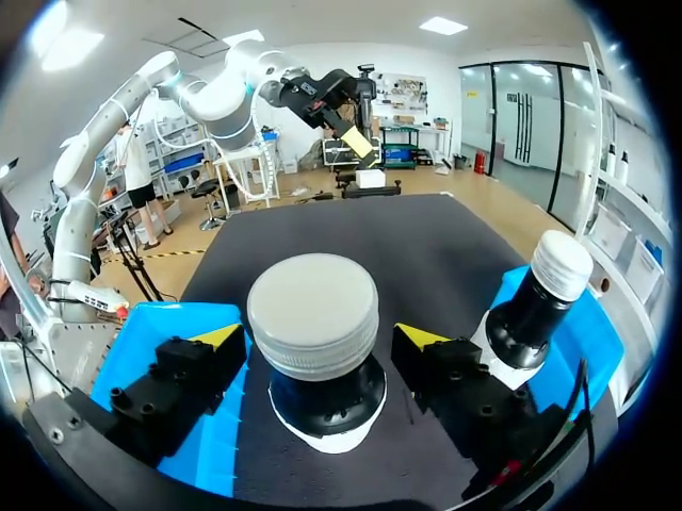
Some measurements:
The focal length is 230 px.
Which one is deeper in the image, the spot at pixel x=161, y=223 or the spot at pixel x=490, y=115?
The spot at pixel x=490, y=115.

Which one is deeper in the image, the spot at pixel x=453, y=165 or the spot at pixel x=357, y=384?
The spot at pixel x=453, y=165.

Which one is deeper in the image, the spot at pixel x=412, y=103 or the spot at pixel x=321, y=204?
The spot at pixel x=412, y=103.

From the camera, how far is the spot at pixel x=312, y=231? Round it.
I'd say 49 centimetres.

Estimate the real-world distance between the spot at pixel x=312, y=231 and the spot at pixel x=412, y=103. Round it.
Straight line: 442 centimetres.

